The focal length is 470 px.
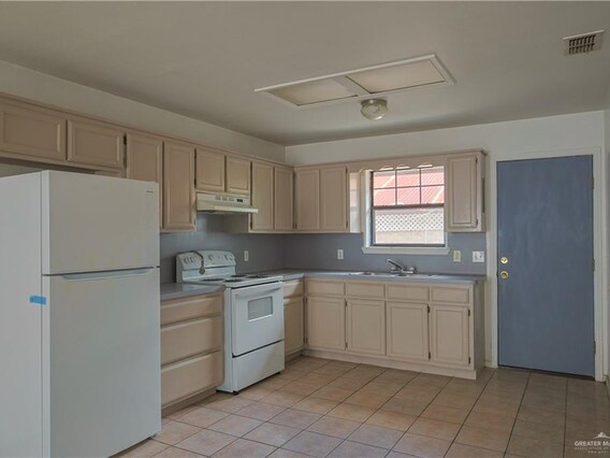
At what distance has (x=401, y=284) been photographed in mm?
4499

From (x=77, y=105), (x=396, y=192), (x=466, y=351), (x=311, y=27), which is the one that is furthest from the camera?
(x=396, y=192)

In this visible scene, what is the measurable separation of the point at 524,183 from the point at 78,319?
3959mm

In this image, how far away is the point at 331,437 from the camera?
3059 mm

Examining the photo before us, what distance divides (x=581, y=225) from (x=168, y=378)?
12.2ft

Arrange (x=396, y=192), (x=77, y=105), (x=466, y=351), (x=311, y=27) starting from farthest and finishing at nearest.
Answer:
(x=396, y=192)
(x=466, y=351)
(x=77, y=105)
(x=311, y=27)

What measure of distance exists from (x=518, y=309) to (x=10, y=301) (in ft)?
13.6

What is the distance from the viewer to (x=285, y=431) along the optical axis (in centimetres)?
313

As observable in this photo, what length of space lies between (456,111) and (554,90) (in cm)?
79

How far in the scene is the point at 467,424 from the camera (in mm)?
3260

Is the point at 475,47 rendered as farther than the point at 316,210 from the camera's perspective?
No

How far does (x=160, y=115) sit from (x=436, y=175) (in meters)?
2.78

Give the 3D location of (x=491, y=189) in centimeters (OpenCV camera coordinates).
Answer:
(181, -38, 468)

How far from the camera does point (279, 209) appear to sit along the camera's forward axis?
5162mm

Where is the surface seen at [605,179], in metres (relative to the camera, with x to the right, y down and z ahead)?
(2.55, -0.42, 4.11)

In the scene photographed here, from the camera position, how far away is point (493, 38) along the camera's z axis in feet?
8.76

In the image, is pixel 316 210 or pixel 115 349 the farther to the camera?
pixel 316 210

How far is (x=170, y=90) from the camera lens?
354cm

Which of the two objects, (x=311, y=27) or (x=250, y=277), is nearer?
(x=311, y=27)

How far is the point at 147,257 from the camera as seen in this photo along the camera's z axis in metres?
2.97

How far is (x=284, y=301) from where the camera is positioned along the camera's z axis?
4.61 meters

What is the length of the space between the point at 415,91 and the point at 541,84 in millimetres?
898

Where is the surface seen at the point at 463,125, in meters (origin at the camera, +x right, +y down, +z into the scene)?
(1.58, -1.04, 4.78)
